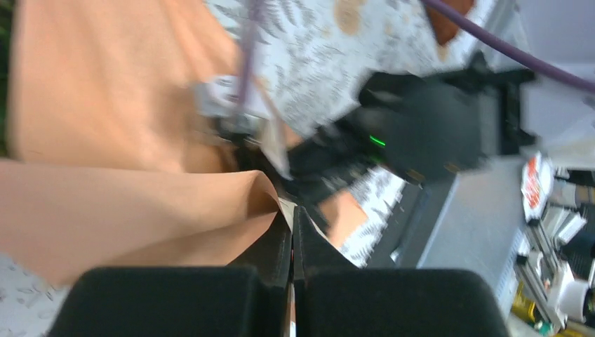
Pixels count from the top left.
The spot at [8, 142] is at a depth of 195 millimetres.
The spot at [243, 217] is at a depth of 166 millimetres.
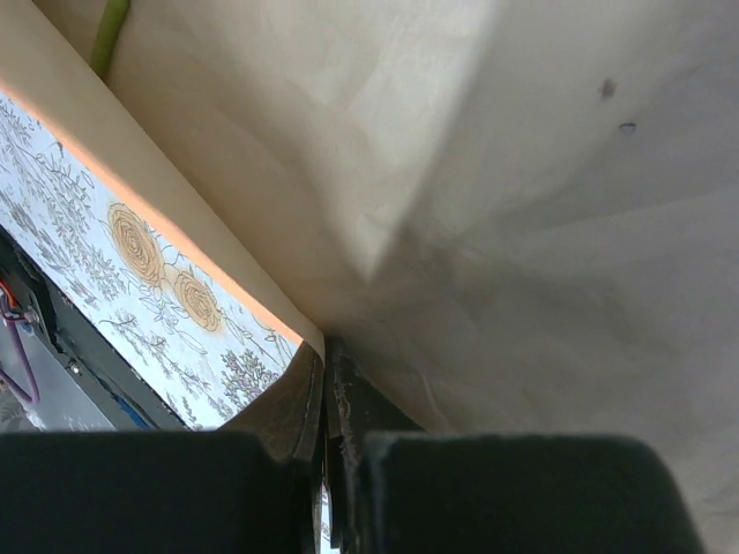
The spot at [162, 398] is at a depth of 283 millimetres.
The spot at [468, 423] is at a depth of 129 millimetres.
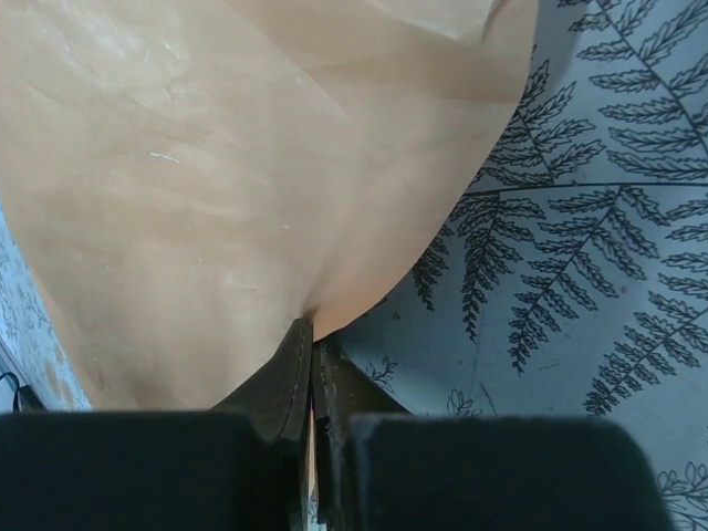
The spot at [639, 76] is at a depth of 85 millimetres.
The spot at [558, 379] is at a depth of 106 millimetres.
